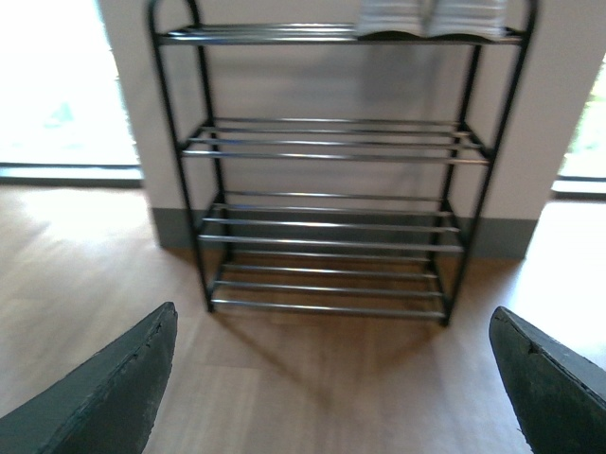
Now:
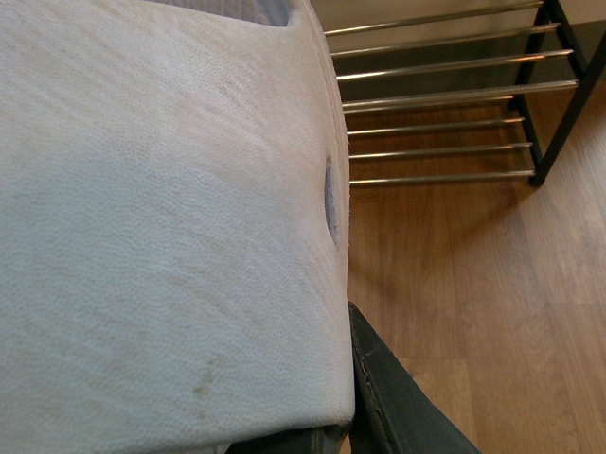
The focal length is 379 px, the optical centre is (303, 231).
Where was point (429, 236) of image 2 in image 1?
[362, 358]
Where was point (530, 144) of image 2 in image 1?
[441, 294]
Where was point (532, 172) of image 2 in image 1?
[441, 315]
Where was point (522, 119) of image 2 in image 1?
[435, 276]
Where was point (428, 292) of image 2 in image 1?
[358, 404]
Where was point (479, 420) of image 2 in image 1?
out of view
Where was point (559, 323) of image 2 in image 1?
[463, 437]
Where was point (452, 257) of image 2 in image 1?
[379, 376]
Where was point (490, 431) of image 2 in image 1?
out of view
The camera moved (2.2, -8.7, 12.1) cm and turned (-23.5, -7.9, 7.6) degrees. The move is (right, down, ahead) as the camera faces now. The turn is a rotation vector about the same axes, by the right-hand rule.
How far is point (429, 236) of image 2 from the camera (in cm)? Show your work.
Match in image 1: (362, 358)
Lens distortion: small
Corrected for the turn = (362, 358) rotated by (23.5, 7.9, -7.6) degrees = (420, 187)
Parallax in y = 187 - 236 = -49 px
Pixels from centre = 187 - 231 = -44 px
Depth = (focal length * move down - pixels from centre * move ahead) / parallax = (379 * (-8.7) - (-44) * 12.1) / (-49) = (-3297.3 - (-532.4)) / (-49) = -2764.9 / (-49) = 56.4 cm
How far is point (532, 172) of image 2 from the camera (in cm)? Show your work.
Match in image 1: (441, 315)
Lens distortion: small
Corrected for the turn = (441, 315) rotated by (23.5, 7.9, -7.6) degrees = (505, 134)
Parallax in y = 134 - 172 = -38 px
Pixels from centre = 134 - 231 = -97 px
Depth = (focal length * move down - pixels from centre * move ahead) / parallax = (379 * (-8.7) - (-97) * 12.1) / (-38) = (-3297.3 - (-1173.7)) / (-38) = -2123.6 / (-38) = 55.9 cm
